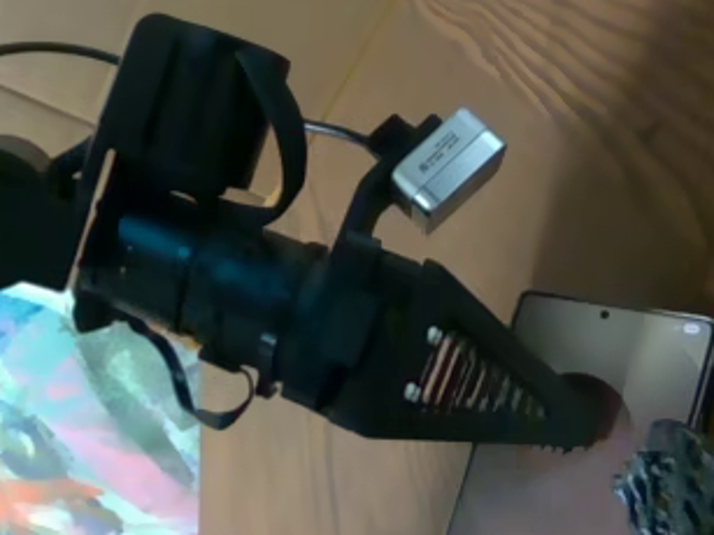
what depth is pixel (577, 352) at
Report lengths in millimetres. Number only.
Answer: 307
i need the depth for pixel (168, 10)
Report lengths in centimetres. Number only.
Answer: 72.9
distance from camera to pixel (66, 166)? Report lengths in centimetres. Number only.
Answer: 28.7
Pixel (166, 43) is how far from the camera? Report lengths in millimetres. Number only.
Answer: 277
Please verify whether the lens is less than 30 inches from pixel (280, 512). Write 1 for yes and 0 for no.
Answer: 1
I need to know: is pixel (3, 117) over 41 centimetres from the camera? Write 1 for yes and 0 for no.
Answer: 1
